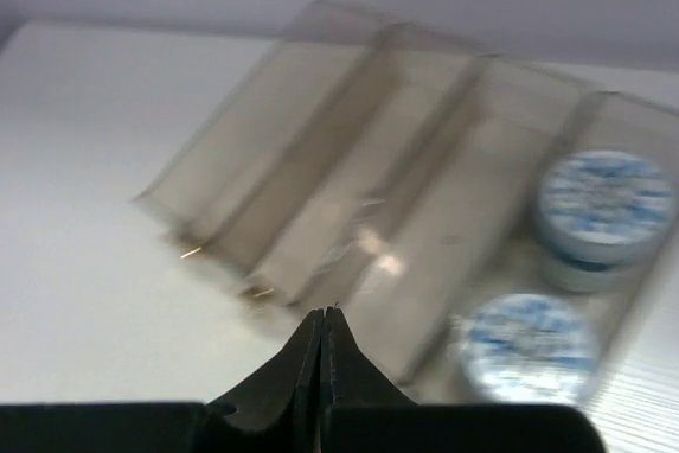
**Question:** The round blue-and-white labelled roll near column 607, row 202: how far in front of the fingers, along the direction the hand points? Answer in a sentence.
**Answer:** Looking down the gripper's axis, the fingertips are behind the round blue-and-white labelled roll near column 607, row 202 by 9.7 cm.

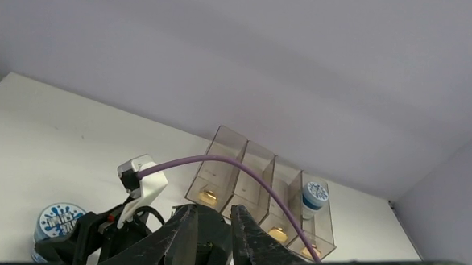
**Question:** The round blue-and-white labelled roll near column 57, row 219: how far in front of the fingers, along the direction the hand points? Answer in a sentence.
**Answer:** Looking down the gripper's axis, the fingertips are behind the round blue-and-white labelled roll near column 57, row 219 by 12.9 cm.

